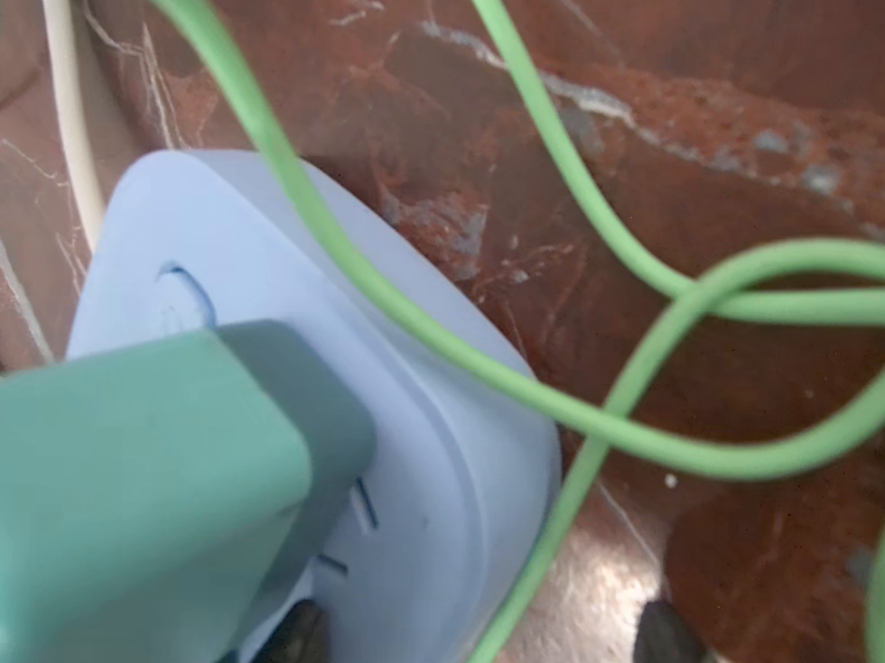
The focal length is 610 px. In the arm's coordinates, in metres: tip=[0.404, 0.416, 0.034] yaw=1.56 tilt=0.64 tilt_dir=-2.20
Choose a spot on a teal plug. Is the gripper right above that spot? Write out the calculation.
Teal plug: at (109, 506)
Going straight down, the gripper lands at: (467, 627)
Offset right in the image: about -0.010 m
Offset up in the image: about 0.035 m
Image right, in the arm's axes = (cos(yaw), sin(yaw)) = (cos(1.56), sin(1.56)) = (0.011, 1.000)
Image up, in the arm's axes = (-sin(yaw), cos(yaw)) = (-1.000, 0.011)
Move = offset right * image right + offset up * image up = -0.010 * (0.011, 1.000) + 0.035 * (-1.000, 0.011) = (-0.035, -0.010) m
Target = tip + move = (0.404, 0.416) + (-0.035, -0.010) = (0.369, 0.406) m
Length of the move = sqrt((-0.035)^2 + (-0.010)^2) = 0.036 m
Lined up (within 0.02 m)? 0.036 >= 0.02, so no
